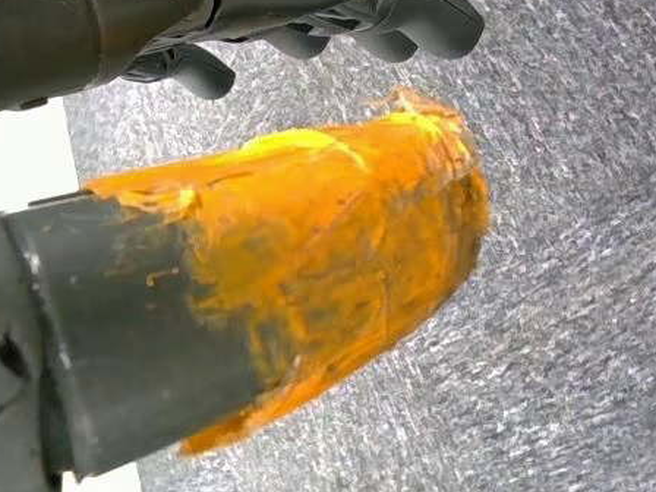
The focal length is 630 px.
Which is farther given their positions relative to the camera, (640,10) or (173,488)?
(173,488)

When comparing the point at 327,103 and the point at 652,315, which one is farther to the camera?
the point at 327,103

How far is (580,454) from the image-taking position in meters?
0.56

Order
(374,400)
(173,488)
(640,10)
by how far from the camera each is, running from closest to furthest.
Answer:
(640,10) < (374,400) < (173,488)

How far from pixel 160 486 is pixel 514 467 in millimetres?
723

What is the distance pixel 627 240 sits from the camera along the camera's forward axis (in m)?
0.53

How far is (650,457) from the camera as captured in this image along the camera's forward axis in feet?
1.70

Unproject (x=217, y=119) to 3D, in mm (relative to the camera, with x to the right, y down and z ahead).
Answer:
(-170, -194, 951)

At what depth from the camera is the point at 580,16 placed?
1.798ft

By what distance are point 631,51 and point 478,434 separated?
1.243 feet

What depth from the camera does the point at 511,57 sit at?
0.60 metres

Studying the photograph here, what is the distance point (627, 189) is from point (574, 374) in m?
0.17

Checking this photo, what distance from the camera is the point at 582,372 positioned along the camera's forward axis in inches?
21.95

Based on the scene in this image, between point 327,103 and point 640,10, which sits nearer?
point 640,10

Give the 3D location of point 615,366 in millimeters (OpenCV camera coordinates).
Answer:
(238, 100, 536)

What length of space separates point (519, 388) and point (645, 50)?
0.32 m

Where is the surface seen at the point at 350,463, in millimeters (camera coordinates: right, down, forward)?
(26, 259, 766)

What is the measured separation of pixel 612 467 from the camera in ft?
1.77

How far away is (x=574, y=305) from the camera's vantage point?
0.56 meters

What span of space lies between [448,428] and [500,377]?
87 mm

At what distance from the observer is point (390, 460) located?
2.372 feet

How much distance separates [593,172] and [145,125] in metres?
0.81

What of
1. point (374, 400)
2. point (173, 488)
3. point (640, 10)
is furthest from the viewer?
point (173, 488)
